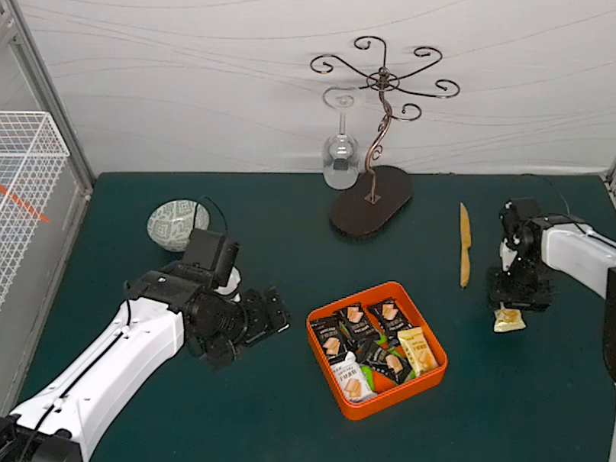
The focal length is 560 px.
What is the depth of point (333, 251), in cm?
114.7
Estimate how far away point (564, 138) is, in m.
1.209
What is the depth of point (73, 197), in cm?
123.7
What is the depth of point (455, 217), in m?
1.170
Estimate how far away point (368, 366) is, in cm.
92.1
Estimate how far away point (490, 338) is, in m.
0.997
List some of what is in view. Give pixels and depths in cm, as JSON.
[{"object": "dark metal cup stand", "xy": [377, 192], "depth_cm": 116.6}, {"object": "clear wine glass", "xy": [339, 159], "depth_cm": 99.4}, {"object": "yellow plastic knife", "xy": [466, 228], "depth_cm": 114.4}]
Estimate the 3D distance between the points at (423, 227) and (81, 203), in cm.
75.5
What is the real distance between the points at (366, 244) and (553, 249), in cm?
44.2
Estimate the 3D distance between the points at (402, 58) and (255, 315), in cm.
53.9
